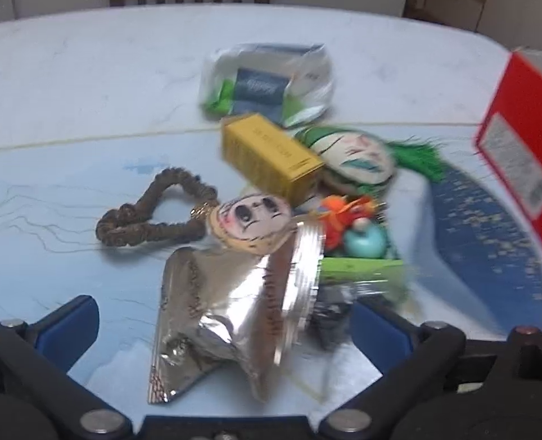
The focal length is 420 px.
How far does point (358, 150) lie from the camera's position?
277mm

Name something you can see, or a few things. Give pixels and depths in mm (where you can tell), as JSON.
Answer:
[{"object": "brown bead bracelet", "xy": [152, 211]}, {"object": "painted face ornament", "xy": [251, 222], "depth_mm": 237}, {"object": "crumpled silver foil packet", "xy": [231, 314], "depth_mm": 132}, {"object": "plastic bag", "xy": [270, 84], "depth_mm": 336}, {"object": "green-tasselled mask", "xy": [360, 157], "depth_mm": 275}, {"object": "yellow box", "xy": [270, 154], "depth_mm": 277}]

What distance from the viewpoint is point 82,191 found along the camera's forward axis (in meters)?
0.277

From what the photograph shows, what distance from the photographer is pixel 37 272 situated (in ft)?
0.746

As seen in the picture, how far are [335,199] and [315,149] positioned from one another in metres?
0.043

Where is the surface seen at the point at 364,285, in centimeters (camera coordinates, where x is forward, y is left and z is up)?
(23.5, -5.4, -3.7)

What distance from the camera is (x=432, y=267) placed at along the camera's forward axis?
0.272 m

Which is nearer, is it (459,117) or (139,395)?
(139,395)

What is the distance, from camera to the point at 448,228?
0.299 metres

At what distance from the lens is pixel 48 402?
6.0cm

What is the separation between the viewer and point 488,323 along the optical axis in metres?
0.246

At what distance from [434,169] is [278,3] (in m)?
1.075

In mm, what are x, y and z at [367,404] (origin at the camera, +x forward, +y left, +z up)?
(69, -18, -33)

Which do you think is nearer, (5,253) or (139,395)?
(139,395)

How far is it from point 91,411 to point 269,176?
0.233 metres

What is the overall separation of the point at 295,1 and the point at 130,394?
50.99 inches

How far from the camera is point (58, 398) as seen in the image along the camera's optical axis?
0.062m

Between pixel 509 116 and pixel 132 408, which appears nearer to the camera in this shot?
pixel 132 408
